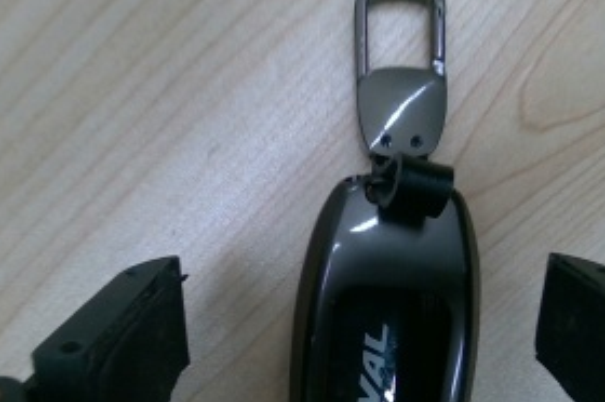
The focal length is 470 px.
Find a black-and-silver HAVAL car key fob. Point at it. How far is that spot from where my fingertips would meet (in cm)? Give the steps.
Where the fingertips would meet: pixel (353, 286), depth ~ 11.4 cm
Black-and-silver HAVAL car key fob: pixel (387, 292), depth ~ 10.4 cm
Ahead = object depth - fingertip depth = 10.4 - 11.4 = -1.0 cm
Right of the fingertips ~ 0.7 cm
Down from the fingertips ~ 0.1 cm
Straight-line distance = sqrt(ahead**2 + right**2 + down**2) = sqrt((-1.0)**2 + 0.7**2 + 0.1**2) = 1.2 cm
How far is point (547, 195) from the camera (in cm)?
11.7
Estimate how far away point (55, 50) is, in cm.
11.8
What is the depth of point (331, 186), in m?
0.12
